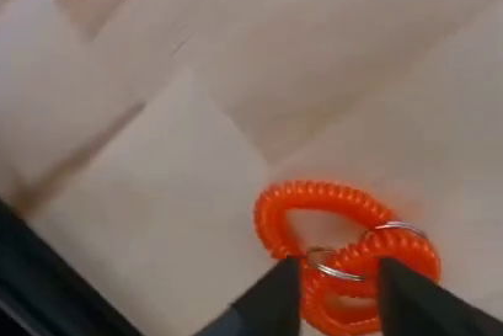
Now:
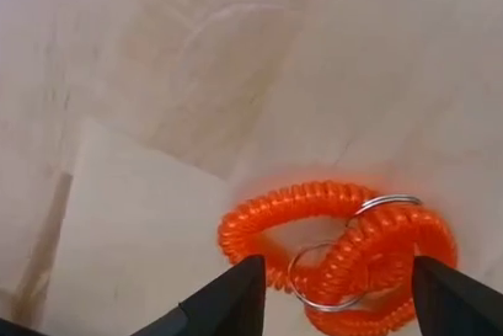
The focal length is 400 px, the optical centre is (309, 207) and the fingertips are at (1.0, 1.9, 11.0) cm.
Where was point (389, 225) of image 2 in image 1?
[393, 245]
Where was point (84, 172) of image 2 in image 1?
[156, 109]
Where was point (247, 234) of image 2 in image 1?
[276, 209]
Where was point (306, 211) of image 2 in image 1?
[334, 207]
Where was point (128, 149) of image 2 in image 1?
[206, 108]
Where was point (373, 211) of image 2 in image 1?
[385, 230]
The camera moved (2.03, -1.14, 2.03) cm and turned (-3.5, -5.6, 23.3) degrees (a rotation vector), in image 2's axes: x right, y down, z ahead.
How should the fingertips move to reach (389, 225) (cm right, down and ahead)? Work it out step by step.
Match in image 1: (393, 245)
Lens distortion: small
With the camera's turn undone = (393, 245) rotated by (3.5, 5.6, -23.3) degrees = (437, 177)
Shift in x = 437 - 389 = 48 px
Pixels from centre = 437 - 309 = 128 px
Depth = (focal length × move right - pixels from centre × move ahead) / shift = (400 × 2.03 - 128 × 2.03) / 48 = (812 - 259.84) / 48 = 552.16 / 48 = 11.5 cm
Right of the camera = (x - centre x) × depth / focal length = (389 - 309) × 11.5 / 400 = 2.3 cm
Down from the camera = (y - centre y) × depth / focal length = (225 - 207) × 11.5 / 400 = 0.5 cm
Offset = (right, down, depth) - fingertips = (2.3, 0.5, 11.5) - (1.0, 1.9, 11.0) = (1.3, -1.4, 0.5) cm
Between the fingers? maybe
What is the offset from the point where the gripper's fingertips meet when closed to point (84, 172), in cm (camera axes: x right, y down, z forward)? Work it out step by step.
Match in image 1: (156, 109)
Lens distortion: small
With the camera's turn undone = (156, 109) rotated by (3.5, 5.6, -23.3) degrees = (167, 147)
Shift in x = 167 - 84 = 83 px
Pixels from centre = 167 - 309 = -142 px
Depth = (focal length × move right - pixels from centre × move ahead) / shift = (400 × 2.03 - (-142) × 2.03) / 83 = (812 - (-288.26)) / 83 = 1100.26 / 83 = 13.3 cm
Right of the camera = (x - centre x) × depth / focal length = (84 - 309) × 13.3 / 400 = -7.5 cm
Down from the camera = (y - centre y) × depth / focal length = (172 - 207) × 13.3 / 400 = -1.2 cm
Offset = (right, down, depth) - fingertips = (-7.5, -1.2, 13.3) - (1.0, 1.9, 11.0) = (-8.5, -3.1, 2.3) cm
Between the fingers? no
